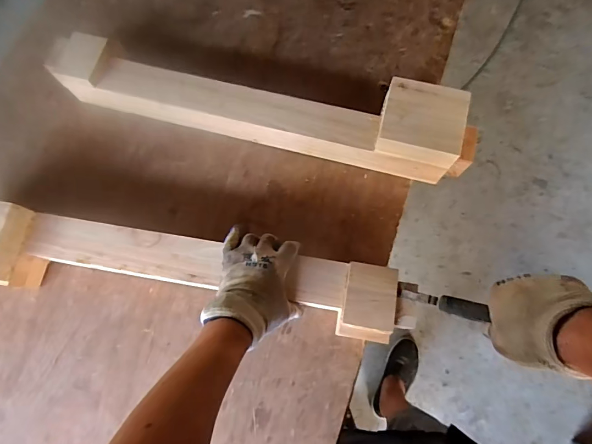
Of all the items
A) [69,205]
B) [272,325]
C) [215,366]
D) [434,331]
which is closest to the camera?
[215,366]

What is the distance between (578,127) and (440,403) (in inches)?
44.47

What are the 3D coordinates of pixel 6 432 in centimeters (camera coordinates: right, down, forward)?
(-42.1, 30.6, 53.1)

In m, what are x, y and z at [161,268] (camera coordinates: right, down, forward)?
(-0.195, 0.068, 0.530)

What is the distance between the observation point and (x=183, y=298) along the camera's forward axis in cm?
58.8

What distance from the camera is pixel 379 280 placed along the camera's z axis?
496 millimetres

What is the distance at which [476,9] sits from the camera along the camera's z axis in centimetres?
159.5

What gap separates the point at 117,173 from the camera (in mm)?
615

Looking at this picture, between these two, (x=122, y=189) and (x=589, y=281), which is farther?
(x=589, y=281)

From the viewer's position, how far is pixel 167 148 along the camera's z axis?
629 mm

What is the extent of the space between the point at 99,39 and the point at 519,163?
1424 millimetres

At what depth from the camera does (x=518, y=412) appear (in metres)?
1.17

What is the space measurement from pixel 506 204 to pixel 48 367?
56.52 inches

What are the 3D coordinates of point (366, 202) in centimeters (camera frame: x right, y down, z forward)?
(11.9, -3.3, 61.9)

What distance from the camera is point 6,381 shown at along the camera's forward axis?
54.8 centimetres

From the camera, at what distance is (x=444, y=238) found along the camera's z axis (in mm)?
1332

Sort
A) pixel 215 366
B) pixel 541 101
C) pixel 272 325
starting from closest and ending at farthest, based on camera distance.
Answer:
1. pixel 215 366
2. pixel 272 325
3. pixel 541 101

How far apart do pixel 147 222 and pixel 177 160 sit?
0.385 ft

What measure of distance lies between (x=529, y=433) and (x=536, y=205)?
770mm

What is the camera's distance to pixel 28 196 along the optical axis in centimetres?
58.5

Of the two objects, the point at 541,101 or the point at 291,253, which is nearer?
the point at 291,253

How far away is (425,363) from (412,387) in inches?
3.53
